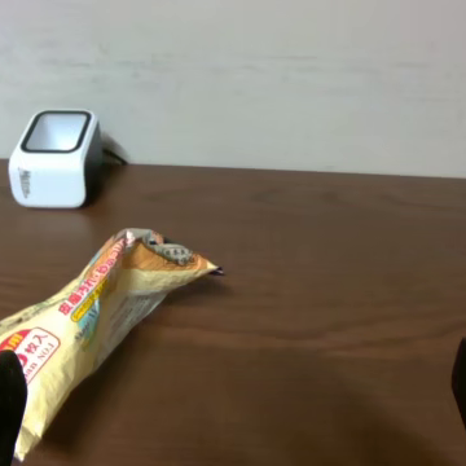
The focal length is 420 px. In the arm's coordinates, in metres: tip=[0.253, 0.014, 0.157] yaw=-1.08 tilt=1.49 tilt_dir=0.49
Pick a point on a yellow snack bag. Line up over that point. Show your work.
Yellow snack bag: pixel (66, 332)
Spot straight below the gripper: below the picture
Gap right in the picture ≈ -0.092 m
Gap up in the picture ≈ 0.112 m
Picture right, in the arm's axes = (cos(yaw), sin(yaw)) = (cos(-1.08), sin(-1.08)) = (0.471, -0.882)
Picture up, in the arm's axes = (-sin(yaw), cos(yaw)) = (0.882, 0.471)
Move = gap right * picture right + gap up * picture up = -0.092 * (0.471, -0.882) + 0.112 * (0.882, 0.471) = (0.055, 0.134) m
Goal = tip + move = (0.253, 0.014) + (0.055, 0.134) = (0.308, 0.148) m
Length of the move = sqrt(0.055^2 + 0.134^2) = 0.145 m
Lined up before moving (within 0.02 m)? 0.145 >= 0.02, so no
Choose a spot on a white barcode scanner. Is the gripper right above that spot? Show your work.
White barcode scanner: pixel (57, 153)
Spot straight below the gripper: below the picture
Gap right in the picture ≈ -0.200 m
Gap up in the picture ≈ 0.392 m
Picture right, in the arm's axes = (cos(yaw), sin(yaw)) = (cos(-1.08), sin(-1.08)) = (0.471, -0.882)
Picture up, in the arm's axes = (-sin(yaw), cos(yaw)) = (0.882, 0.471)
Move = gap right * picture right + gap up * picture up = -0.200 * (0.471, -0.882) + 0.392 * (0.882, 0.471) = (0.252, 0.361) m
Goal = tip + move = (0.253, 0.014) + (0.252, 0.361) = (0.505, 0.375) m
Length of the move = sqrt(0.252^2 + 0.361^2) = 0.440 m
Lined up (within 0.02 m)? 0.440 >= 0.02, so no
